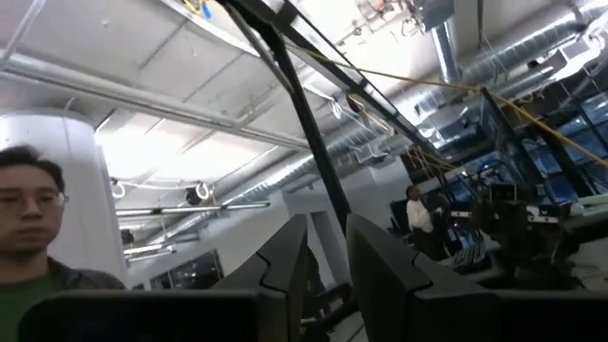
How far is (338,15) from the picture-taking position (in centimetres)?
276.7

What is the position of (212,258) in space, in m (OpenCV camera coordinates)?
(-1.587, 1.516, 5.446)

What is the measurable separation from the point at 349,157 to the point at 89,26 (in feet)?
13.95

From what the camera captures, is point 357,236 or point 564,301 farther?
point 357,236

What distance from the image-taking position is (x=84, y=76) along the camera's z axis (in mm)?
2348

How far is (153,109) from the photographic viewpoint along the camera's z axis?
2.87 meters

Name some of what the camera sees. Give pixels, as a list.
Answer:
- person [28, 237]

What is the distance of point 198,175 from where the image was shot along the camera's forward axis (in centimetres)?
475.3

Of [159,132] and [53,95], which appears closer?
[53,95]

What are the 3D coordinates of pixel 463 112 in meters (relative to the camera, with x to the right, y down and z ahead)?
(2.574, -0.969, 4.892)

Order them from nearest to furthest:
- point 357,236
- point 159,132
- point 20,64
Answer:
point 357,236, point 20,64, point 159,132

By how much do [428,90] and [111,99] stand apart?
13.050ft

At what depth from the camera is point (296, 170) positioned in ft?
17.31

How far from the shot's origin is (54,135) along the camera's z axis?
258.1 cm

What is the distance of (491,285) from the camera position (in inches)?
40.49

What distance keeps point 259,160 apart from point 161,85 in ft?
7.93

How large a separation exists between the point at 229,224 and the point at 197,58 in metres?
3.52

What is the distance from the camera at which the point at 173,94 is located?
3.06m
